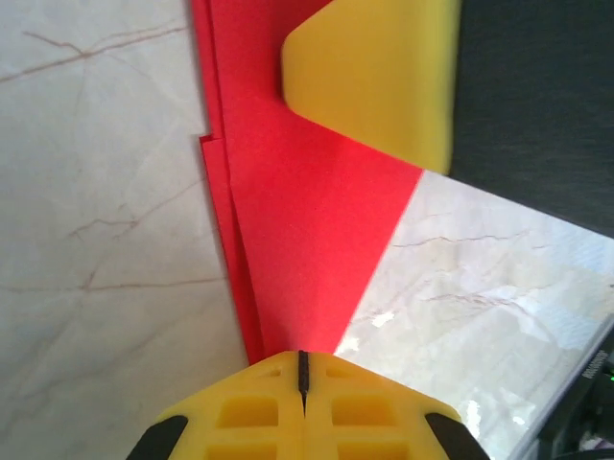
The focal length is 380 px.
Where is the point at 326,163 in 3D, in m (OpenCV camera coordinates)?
(0.006, -0.017, 0.096)

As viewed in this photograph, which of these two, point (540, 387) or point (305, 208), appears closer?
point (305, 208)

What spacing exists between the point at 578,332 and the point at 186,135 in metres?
0.338

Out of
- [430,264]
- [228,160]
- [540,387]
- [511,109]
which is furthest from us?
[540,387]

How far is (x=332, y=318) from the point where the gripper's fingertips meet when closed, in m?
0.021

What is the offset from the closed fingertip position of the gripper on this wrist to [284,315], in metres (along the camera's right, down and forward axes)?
(-0.005, -0.013, 0.005)

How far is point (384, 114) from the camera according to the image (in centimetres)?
6.2

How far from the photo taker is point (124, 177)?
0.068 metres

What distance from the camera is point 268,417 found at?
0.072 metres

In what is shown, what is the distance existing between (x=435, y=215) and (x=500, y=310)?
88mm

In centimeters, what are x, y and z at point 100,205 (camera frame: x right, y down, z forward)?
(-3.6, -0.5, 6.6)

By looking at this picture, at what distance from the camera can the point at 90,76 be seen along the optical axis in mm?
62

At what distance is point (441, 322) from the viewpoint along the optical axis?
0.152m

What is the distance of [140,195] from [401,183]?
76 mm

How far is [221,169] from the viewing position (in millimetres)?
79

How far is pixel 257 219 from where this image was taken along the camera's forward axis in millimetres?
87

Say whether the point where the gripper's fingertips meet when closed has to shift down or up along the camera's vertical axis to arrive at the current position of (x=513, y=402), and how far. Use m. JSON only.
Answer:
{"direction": "down", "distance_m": 0.071}

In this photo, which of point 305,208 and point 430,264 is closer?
point 305,208

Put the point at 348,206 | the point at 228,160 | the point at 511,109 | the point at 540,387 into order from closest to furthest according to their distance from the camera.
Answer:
the point at 511,109
the point at 228,160
the point at 348,206
the point at 540,387

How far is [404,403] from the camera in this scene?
6.6 centimetres

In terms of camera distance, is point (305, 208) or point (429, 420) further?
point (305, 208)

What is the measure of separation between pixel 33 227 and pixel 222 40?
48 millimetres

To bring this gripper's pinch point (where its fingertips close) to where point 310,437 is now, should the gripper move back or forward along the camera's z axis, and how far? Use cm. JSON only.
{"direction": "back", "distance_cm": 3.5}

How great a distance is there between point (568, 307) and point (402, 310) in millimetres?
199

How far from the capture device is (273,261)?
9.2cm

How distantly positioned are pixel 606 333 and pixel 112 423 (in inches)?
17.33

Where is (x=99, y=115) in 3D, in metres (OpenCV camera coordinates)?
(-0.034, -0.020, 0.063)
